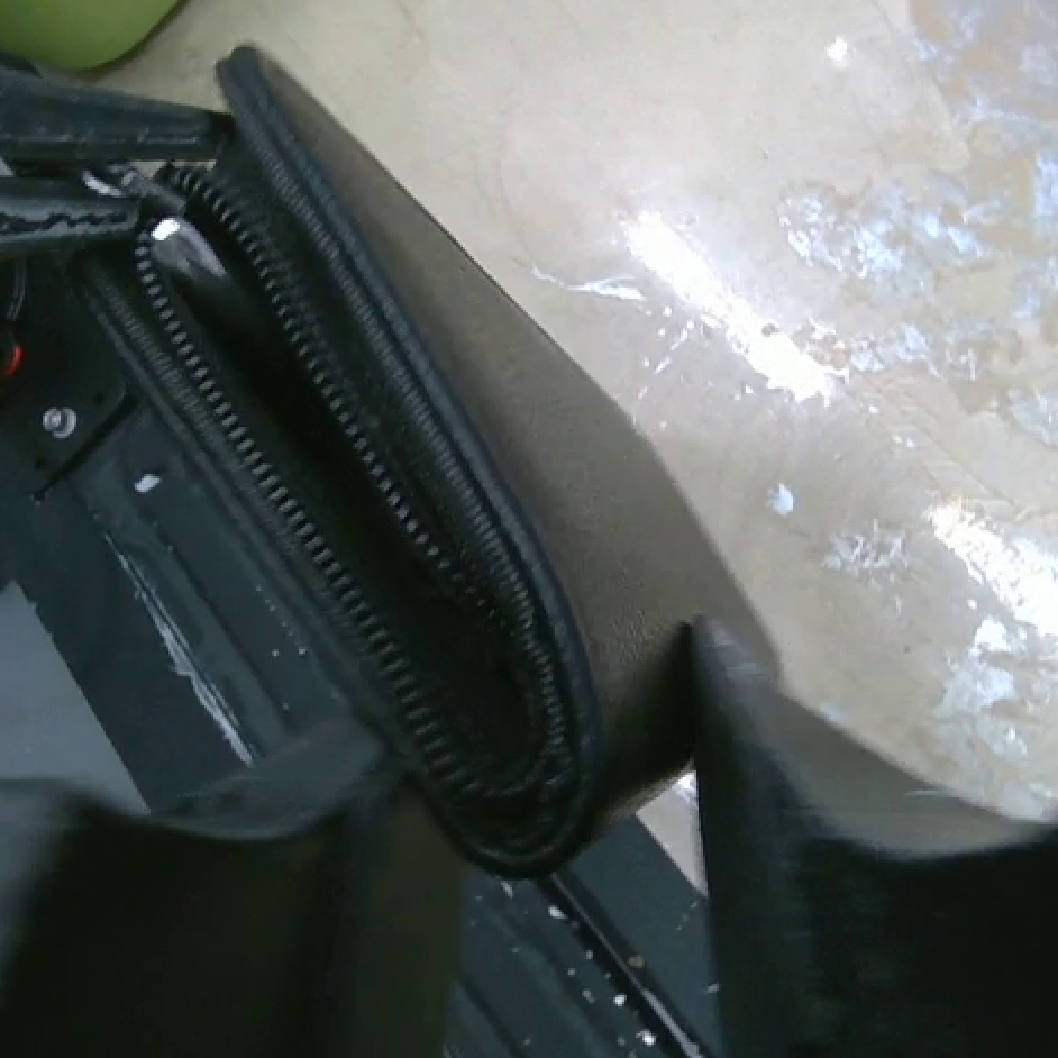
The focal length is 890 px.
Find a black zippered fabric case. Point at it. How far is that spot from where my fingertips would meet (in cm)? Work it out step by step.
Where the fingertips would meet: pixel (582, 639), depth ≈ 14.9 cm
Black zippered fabric case: pixel (454, 502), depth ≈ 9.7 cm
Ahead = object depth − fingertip depth = 9.7 − 14.9 = -5.2 cm
Right of the fingertips ≈ -1.3 cm
Down from the fingertips ≈ -2.1 cm
Total distance = √(ahead² + right² + down²) = √((-5.2)² + (-1.3)² + (-2.1)²) = 5.8 cm
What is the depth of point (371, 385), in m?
0.099
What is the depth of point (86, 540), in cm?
37.7
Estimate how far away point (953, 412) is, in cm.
28.4
